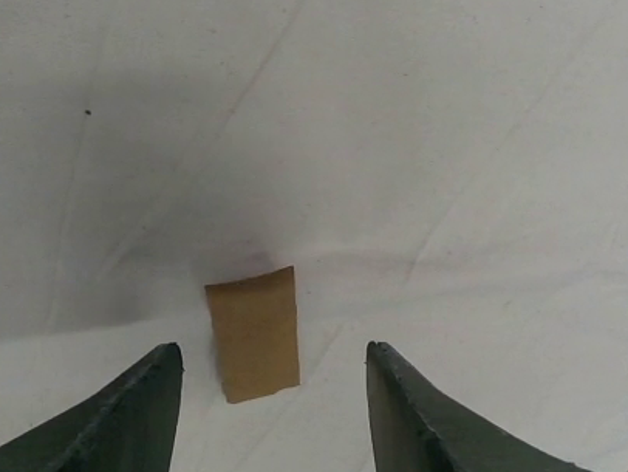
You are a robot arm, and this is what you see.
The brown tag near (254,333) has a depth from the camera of 180 mm.
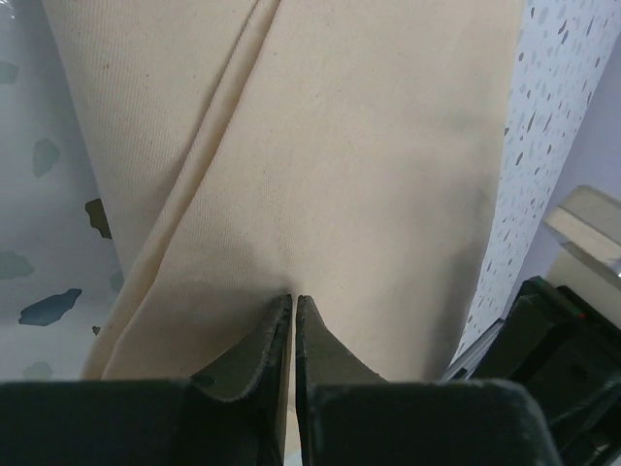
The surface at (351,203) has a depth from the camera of 177 mm.
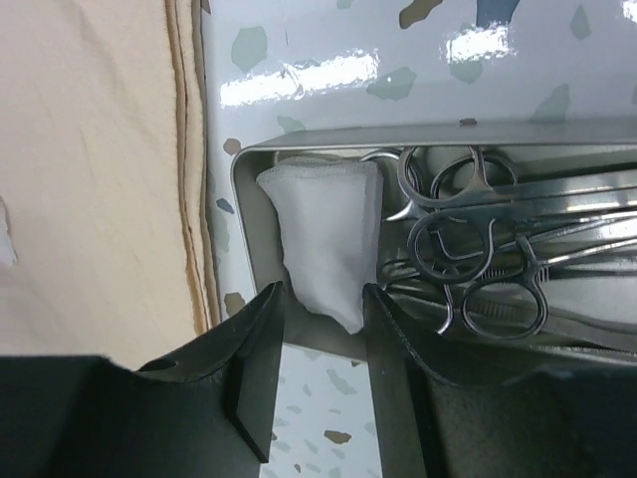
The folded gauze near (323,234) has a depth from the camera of 155 mm.
